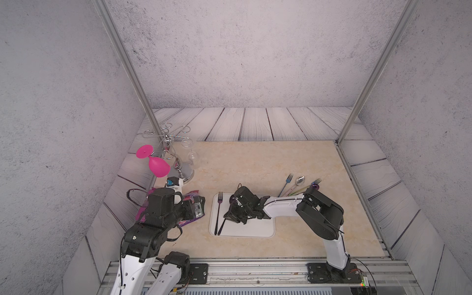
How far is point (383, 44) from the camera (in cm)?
83.0
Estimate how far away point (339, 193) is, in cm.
98.9
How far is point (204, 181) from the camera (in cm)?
104.7
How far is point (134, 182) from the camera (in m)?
0.930
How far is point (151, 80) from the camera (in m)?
0.954
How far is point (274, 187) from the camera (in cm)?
101.2
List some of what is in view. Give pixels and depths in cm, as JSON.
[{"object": "blue handled fork", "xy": [288, 179], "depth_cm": 104.7}, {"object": "purple metal spoon", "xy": [220, 229], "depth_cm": 86.5}, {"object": "purple metal fork", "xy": [220, 194], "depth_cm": 97.4}, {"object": "white plastic tray", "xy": [252, 227], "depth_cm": 86.2}, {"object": "aluminium front rail", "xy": [385, 277], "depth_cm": 74.0}, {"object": "pink Lot 100 gummy bag", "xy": [140, 215], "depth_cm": 48.6}]
